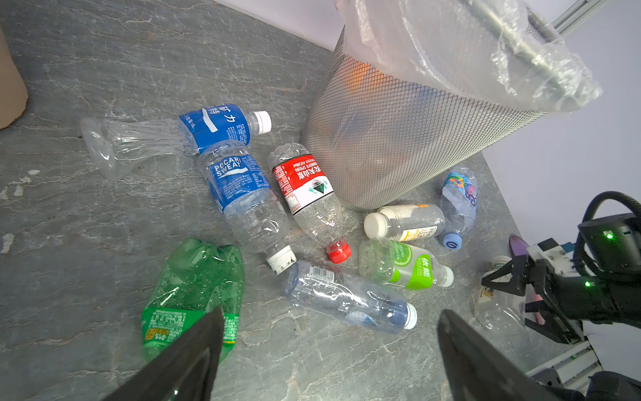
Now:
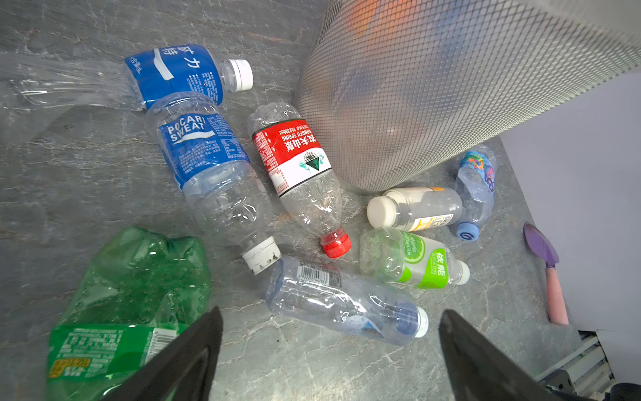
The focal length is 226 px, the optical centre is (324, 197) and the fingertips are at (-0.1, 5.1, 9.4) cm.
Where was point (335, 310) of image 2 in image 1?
[339, 300]
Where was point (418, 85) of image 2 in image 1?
[399, 125]
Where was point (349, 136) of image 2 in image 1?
[346, 166]
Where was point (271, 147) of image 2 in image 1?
[287, 177]
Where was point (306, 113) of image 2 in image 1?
[313, 148]
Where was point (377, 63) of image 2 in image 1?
[367, 111]
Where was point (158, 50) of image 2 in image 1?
[205, 110]
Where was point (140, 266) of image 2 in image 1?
[197, 267]
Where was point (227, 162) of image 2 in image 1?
[256, 189]
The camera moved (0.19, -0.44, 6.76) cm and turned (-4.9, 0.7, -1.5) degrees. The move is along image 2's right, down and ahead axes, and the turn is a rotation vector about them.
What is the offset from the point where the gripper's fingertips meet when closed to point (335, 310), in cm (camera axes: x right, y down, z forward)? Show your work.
Same point in image 1: (339, 300)
Lens distortion: small
With the camera's turn undone = (339, 300) rotated by (4.9, -0.7, 1.5) degrees = (333, 278)
Shift in y = 278 − 310 = -32 px
Pixels from centre = 278 − 197 = 81 px
Depth = (focal length × move down − pixels from centre × move ahead) ÷ shift = (226 × (-0.44) − 81 × 6.76) ÷ (-32) = (-99.44 − 547.56) ÷ (-32) = -647 ÷ (-32) = 20.2 cm
Right of the camera ≈ 1.0 cm
Down from the camera ≈ 9.4 cm
Offset = (right, down, depth) − fingertips = (1.0, 9.4, 20.2) − (-0.1, 5.1, 9.4) = (1.1, 4.3, 10.8) cm
Between the fingers? no
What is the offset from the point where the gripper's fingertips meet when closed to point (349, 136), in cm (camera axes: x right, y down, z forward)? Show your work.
Same point in image 1: (346, 166)
Lens distortion: small, but non-square pixels can throw off triangulation
Depth by eye ≈ 25.2 cm
Right of the camera ≈ 2.7 cm
Down from the camera ≈ -6.3 cm
Offset = (right, down, depth) − fingertips = (2.7, -6.3, 25.2) − (-0.1, 5.1, 9.4) = (2.8, -11.4, 15.8) cm
Between the fingers? no
